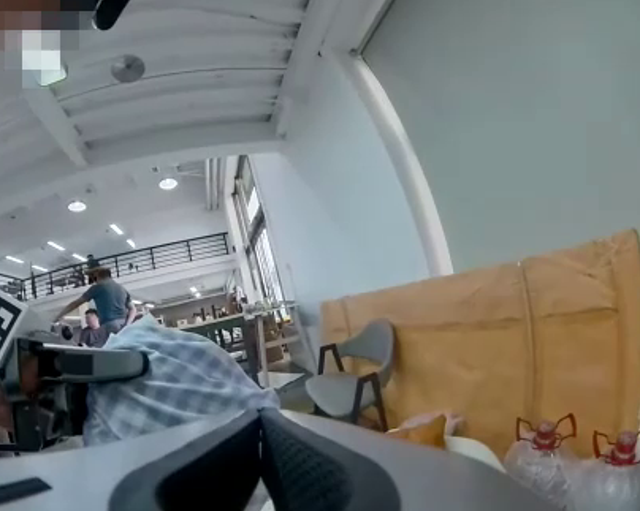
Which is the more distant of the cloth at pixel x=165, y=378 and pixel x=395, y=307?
Pixel x=395, y=307 is more distant.
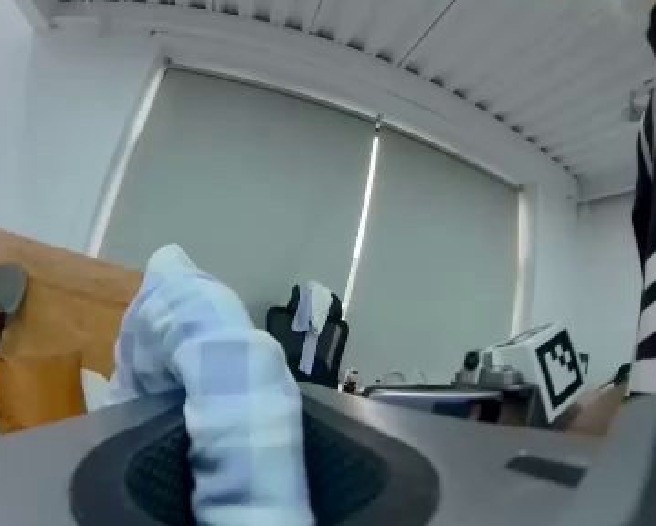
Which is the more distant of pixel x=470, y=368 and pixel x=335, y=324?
Pixel x=335, y=324 is more distant.
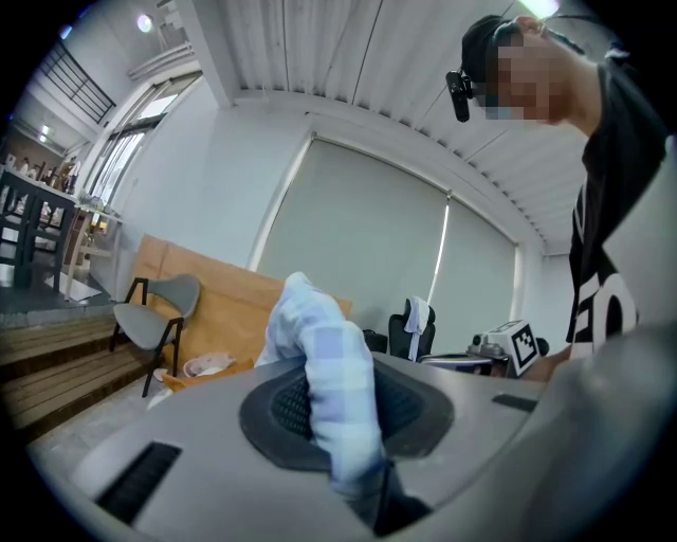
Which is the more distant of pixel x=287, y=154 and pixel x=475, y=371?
Pixel x=287, y=154 is more distant.
